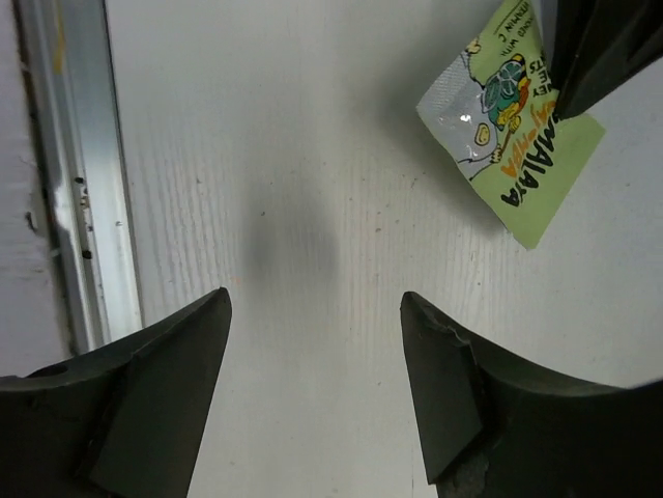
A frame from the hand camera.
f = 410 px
Prompt: So how far away from us is the spot at (x=600, y=280) in this picture?
Response: It's 255 mm away.

Prompt: How far off is the metal rail from whoever took this picture? It may not be in the frame, in which case answer skip.
Response: Around 212 mm.

Prompt: which one is more distant the spot at (x=77, y=142) or the spot at (x=449, y=407)
Response: Farther: the spot at (x=77, y=142)

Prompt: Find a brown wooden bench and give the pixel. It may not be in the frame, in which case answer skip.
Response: skip

